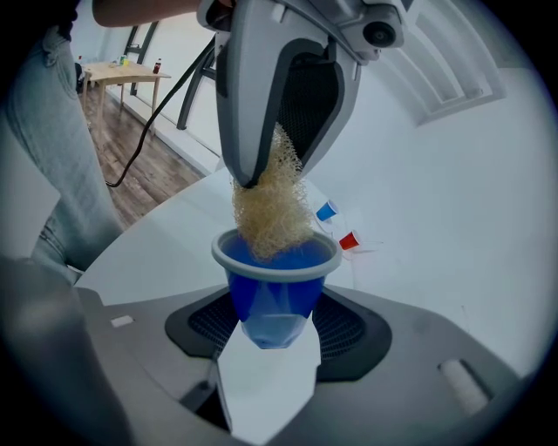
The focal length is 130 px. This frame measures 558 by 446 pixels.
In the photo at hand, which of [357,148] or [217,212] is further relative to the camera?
[357,148]

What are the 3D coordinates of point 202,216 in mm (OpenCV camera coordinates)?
(-160, -5, 261)

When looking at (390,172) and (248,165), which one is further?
(390,172)

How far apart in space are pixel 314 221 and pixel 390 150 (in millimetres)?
878

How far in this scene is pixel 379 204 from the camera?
1.889 feet

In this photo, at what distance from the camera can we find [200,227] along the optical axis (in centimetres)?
24.2

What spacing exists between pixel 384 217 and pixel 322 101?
2.090 ft

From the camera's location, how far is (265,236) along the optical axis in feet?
0.244

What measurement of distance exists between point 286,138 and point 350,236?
1.684 feet

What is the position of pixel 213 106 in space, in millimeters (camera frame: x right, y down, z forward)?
(-692, -1213, 1081)

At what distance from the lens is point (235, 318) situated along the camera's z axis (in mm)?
93

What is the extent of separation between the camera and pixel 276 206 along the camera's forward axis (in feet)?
0.235

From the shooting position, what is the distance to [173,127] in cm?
133.7

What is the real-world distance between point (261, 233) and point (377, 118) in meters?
1.146

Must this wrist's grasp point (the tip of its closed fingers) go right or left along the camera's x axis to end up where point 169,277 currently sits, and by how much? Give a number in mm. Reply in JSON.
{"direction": "left", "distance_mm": 159}

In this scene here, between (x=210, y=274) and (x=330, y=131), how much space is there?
0.826ft

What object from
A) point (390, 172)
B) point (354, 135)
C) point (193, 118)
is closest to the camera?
point (390, 172)

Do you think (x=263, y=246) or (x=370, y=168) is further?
(x=370, y=168)

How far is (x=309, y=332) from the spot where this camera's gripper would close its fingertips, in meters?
0.261

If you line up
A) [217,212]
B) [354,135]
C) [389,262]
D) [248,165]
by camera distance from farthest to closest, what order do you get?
[354,135] > [389,262] > [217,212] > [248,165]

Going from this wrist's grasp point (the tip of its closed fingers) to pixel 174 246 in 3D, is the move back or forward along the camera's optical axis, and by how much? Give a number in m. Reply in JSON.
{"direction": "forward", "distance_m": 0.083}

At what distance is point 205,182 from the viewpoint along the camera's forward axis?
12.50 inches

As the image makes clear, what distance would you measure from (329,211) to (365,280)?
0.302 metres

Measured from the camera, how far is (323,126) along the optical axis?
7.3 centimetres

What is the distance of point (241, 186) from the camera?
79mm

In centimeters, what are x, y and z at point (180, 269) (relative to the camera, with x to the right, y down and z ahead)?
(-15.7, 8.2, 17.6)

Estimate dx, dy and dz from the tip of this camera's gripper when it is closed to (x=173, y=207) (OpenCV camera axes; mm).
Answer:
(-206, -76, 125)
